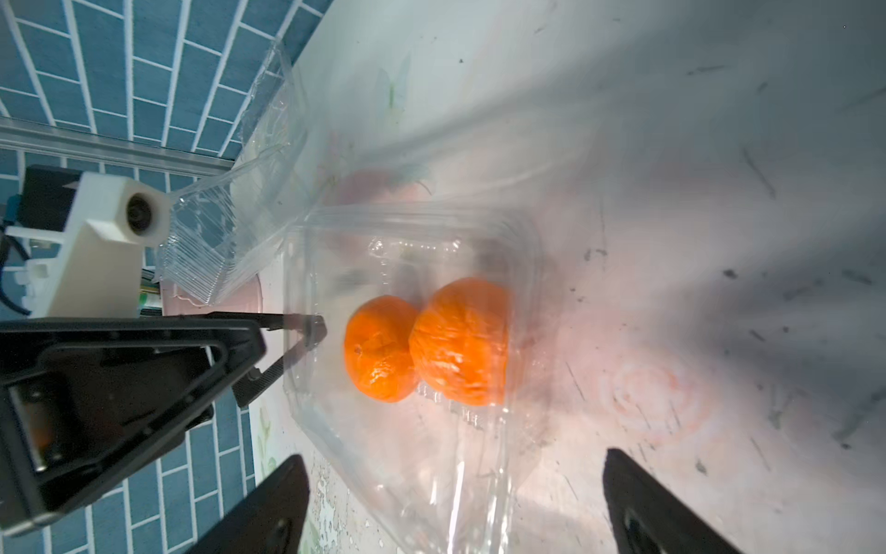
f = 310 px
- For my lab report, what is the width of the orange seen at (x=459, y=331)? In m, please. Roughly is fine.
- About 0.05 meters.
